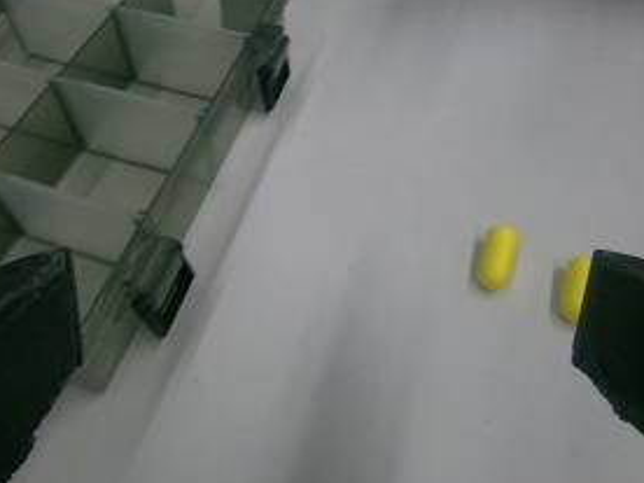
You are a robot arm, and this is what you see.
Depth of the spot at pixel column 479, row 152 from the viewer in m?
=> 0.243
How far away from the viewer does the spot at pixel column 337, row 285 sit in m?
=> 0.201
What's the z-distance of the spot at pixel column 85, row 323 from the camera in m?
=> 0.141
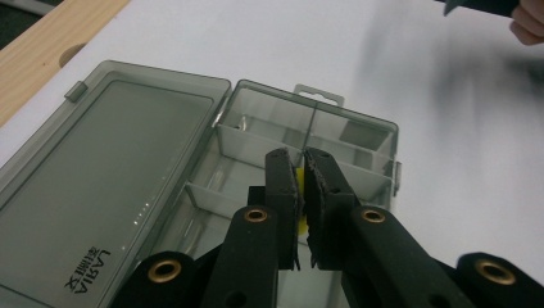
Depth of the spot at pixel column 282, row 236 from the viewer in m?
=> 0.080
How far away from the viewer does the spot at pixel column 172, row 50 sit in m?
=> 0.296
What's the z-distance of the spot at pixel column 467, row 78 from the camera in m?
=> 0.309
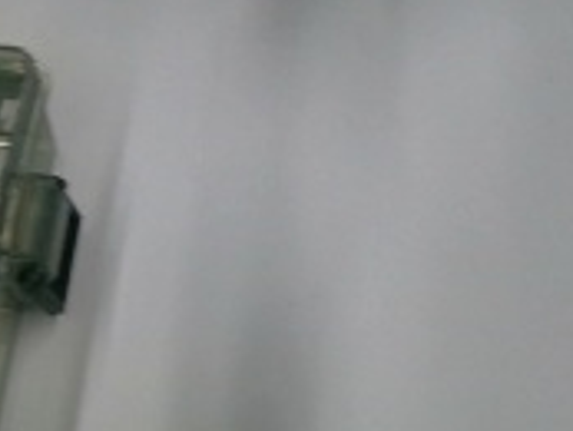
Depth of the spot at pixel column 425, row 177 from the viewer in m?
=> 0.209
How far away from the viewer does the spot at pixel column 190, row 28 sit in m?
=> 0.222
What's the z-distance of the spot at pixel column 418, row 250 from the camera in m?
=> 0.199
